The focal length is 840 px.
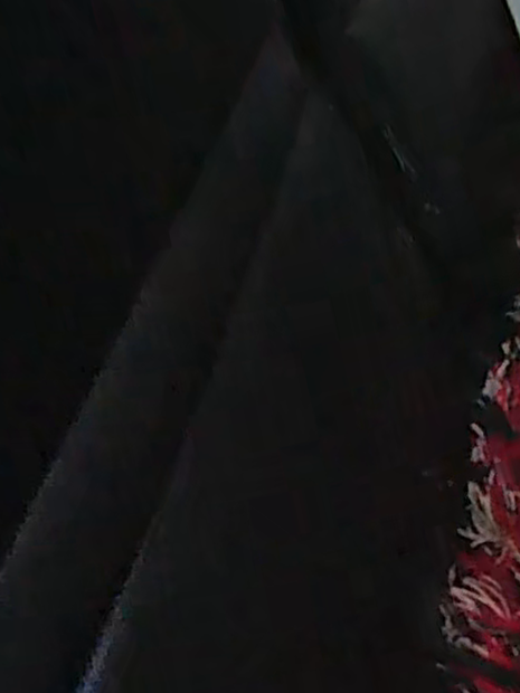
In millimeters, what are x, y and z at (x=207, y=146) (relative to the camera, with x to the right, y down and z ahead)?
(-34, -137, 633)

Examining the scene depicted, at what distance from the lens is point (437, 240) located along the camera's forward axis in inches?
31.61

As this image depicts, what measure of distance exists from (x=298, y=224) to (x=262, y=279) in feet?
0.204

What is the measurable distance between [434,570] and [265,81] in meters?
0.391

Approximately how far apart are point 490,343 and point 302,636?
398mm

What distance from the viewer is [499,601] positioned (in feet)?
1.941

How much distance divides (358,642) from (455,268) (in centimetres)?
38.5

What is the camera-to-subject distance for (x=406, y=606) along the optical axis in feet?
2.104

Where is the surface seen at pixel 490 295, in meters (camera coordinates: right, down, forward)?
(0.236, -0.052, 0.856)

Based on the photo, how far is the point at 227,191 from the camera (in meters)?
0.667

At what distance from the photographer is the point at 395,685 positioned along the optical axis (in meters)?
0.560

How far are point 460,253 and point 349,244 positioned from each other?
0.127 metres

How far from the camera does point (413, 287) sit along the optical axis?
2.699 ft

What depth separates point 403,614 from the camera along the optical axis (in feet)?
2.095

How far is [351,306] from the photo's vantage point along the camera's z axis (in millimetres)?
814

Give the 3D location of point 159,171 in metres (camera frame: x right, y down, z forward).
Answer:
(-0.068, -0.120, 0.635)

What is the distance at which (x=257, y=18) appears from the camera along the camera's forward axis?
2.683 ft
